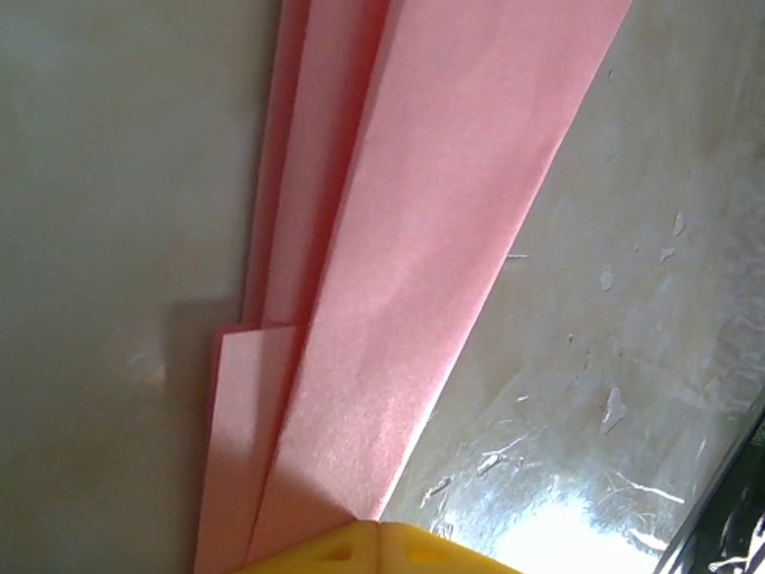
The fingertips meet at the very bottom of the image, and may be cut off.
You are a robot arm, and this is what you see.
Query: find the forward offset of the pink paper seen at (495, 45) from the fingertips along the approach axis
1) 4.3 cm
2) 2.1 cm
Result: 2
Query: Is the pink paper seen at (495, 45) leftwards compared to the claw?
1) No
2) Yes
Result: 1
